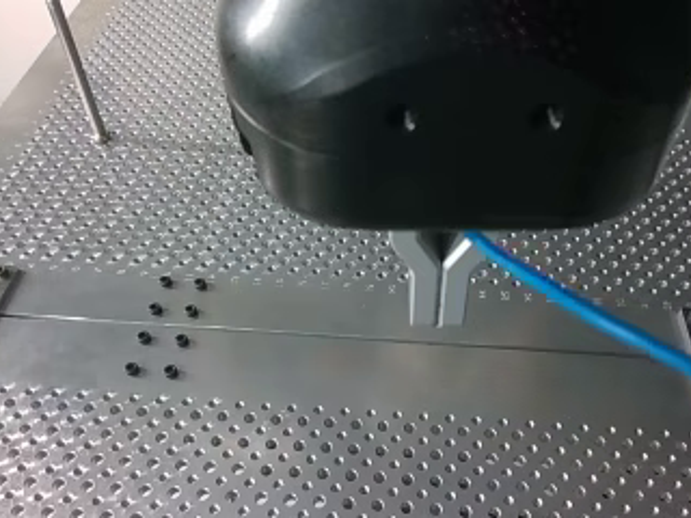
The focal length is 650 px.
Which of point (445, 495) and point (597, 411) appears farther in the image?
point (597, 411)

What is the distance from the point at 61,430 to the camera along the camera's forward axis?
0.492m

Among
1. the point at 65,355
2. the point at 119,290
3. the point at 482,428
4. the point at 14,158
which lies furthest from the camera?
the point at 14,158

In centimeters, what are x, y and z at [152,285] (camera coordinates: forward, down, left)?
(58.6, 2.4, 16.8)

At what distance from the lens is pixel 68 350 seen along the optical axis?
0.541 meters

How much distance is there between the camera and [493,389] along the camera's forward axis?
0.504 meters

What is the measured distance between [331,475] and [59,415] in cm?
20.9

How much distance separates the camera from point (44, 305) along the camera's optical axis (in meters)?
0.573

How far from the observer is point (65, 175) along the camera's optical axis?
2.252 feet

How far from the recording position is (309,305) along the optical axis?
0.566 m

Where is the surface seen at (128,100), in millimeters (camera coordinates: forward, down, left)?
(773, -180, 246)

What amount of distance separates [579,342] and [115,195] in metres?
0.459

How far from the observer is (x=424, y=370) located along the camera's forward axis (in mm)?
519

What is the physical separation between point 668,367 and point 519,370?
12.1cm

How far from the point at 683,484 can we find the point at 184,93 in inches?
25.32

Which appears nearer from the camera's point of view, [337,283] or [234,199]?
[337,283]

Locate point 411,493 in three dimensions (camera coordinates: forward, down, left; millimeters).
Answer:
(451, 163, -46)

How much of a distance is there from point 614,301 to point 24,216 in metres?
0.549

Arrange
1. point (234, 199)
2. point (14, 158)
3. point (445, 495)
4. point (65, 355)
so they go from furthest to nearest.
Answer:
point (14, 158) → point (234, 199) → point (65, 355) → point (445, 495)

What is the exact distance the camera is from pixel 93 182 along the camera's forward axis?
67.9 cm

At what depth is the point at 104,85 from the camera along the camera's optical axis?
0.794 m

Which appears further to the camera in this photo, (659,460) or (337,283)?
(337,283)

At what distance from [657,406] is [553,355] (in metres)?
0.086
